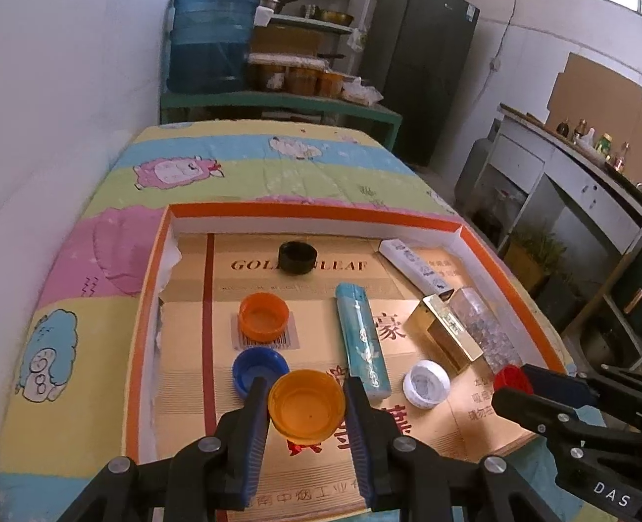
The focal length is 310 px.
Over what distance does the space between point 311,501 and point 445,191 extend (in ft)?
7.238

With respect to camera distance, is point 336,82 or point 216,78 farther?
point 336,82

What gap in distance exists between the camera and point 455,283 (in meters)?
0.277

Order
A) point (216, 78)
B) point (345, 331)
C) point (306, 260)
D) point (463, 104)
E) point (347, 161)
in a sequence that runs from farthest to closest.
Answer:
point (463, 104), point (216, 78), point (347, 161), point (306, 260), point (345, 331)

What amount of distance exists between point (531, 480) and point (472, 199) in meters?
1.557

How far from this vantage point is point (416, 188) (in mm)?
460

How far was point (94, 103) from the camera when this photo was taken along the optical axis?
0.278 metres

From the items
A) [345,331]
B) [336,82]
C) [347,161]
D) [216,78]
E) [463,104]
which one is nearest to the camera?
[345,331]

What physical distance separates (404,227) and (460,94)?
7.518 ft

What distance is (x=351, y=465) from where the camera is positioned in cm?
13.2

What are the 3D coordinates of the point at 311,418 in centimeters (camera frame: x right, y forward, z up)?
(-0.3, 10.9, -6.2)

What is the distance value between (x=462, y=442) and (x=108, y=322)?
247mm

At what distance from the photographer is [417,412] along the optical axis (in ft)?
0.539

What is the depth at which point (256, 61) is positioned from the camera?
823 millimetres

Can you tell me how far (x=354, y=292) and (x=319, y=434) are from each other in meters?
0.117

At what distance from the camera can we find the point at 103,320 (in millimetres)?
166

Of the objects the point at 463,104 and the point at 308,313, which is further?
the point at 463,104

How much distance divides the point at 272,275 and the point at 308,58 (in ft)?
3.171

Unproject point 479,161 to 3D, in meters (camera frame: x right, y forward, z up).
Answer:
(0.885, 1.484, 0.588)

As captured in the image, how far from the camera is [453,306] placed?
242 mm

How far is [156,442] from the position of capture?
0.117m

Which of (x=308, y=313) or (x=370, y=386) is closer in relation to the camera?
(x=370, y=386)

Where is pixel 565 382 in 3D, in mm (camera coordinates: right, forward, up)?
(154, 133, -67)
